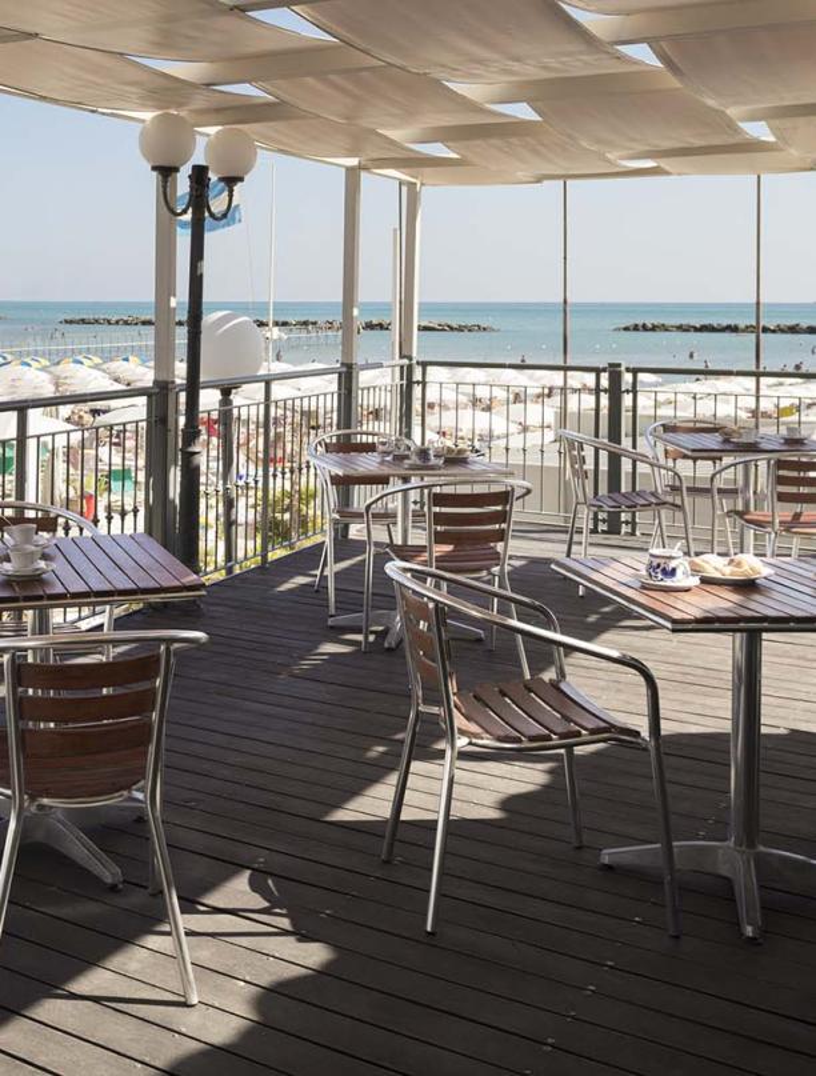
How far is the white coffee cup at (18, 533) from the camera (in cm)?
369.5
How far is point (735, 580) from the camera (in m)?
3.520
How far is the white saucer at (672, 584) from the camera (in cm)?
347.9
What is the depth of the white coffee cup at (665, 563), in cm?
351.8
